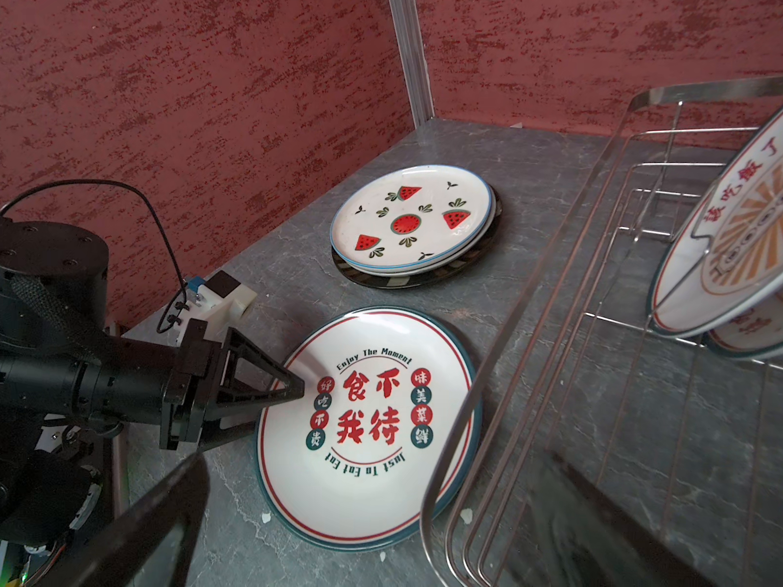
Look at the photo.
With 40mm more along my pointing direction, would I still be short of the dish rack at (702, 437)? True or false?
True.

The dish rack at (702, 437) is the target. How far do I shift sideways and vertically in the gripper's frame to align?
The alignment correction needed for the dish rack at (702, 437) in the gripper frame is 221mm to the right and 91mm down.

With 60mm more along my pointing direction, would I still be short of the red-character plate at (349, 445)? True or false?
True.

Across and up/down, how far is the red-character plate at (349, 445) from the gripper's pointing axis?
Move the gripper 11mm to the left and 150mm down.

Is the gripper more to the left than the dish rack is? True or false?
True.

